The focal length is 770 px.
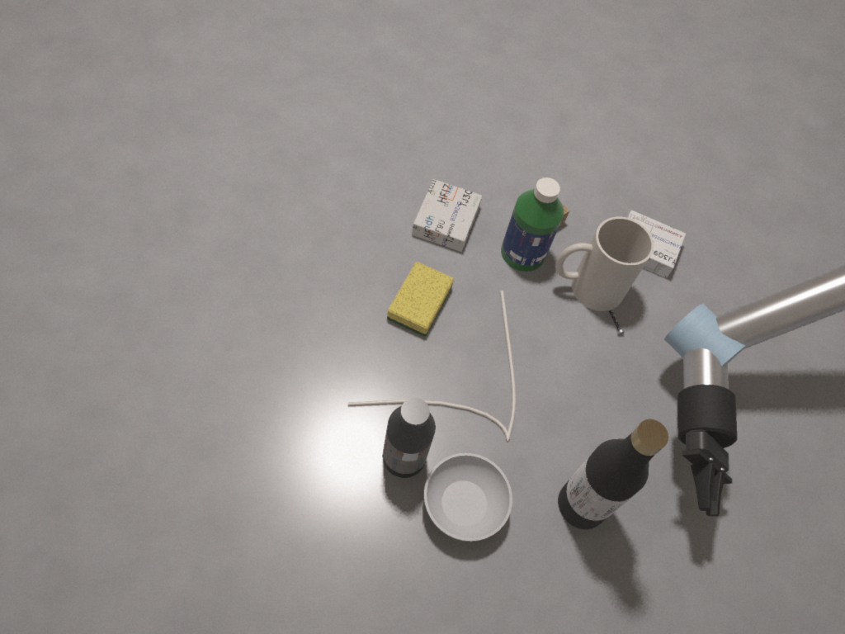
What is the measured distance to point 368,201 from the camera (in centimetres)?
110.2

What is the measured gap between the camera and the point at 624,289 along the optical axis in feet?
3.305

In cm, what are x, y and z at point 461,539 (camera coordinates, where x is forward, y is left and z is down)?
(84.3, -4.3, 24.5)

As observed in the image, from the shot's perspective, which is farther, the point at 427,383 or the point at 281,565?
the point at 427,383

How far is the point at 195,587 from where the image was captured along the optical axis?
822 mm

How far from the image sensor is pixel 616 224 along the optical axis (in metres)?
0.998

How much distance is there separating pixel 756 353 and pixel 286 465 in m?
0.642

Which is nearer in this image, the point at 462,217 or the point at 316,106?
the point at 462,217

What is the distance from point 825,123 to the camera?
4.203ft

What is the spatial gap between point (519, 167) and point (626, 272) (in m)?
0.282

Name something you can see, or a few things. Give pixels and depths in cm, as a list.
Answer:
- mug (604,272): 97.8 cm

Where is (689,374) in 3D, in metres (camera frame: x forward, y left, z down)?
(0.906, -0.315, 0.068)

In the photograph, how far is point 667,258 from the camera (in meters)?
1.072

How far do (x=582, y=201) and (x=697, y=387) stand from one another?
373 mm

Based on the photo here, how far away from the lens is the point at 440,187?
109.3cm

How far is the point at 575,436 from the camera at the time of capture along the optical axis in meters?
0.955

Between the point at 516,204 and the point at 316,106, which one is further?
the point at 316,106

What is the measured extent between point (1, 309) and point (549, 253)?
0.724 metres
